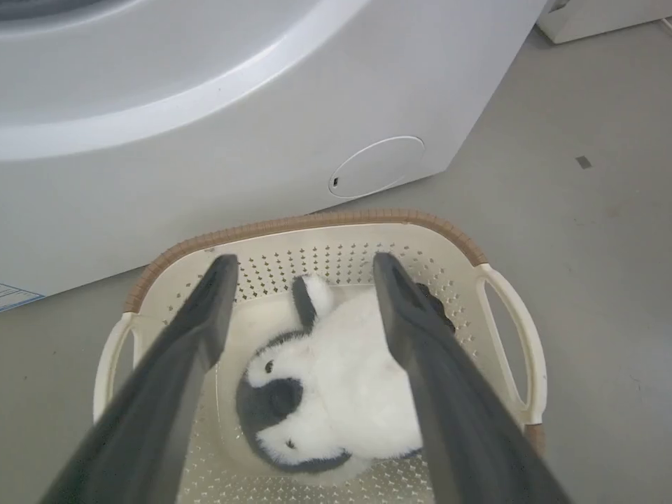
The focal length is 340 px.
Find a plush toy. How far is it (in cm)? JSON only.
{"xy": [326, 407], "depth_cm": 27.9}
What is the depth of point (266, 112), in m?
0.252
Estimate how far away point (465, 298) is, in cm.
29.0
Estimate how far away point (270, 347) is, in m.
0.336
